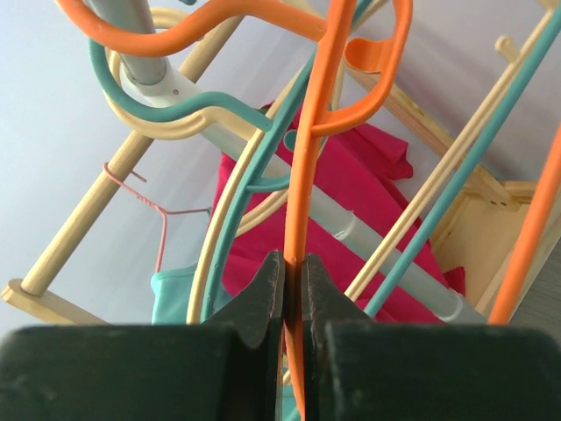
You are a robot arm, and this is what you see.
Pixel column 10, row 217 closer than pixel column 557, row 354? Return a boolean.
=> False
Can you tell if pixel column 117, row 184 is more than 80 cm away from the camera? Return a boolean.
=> False
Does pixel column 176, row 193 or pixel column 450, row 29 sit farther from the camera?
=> pixel column 176, row 193
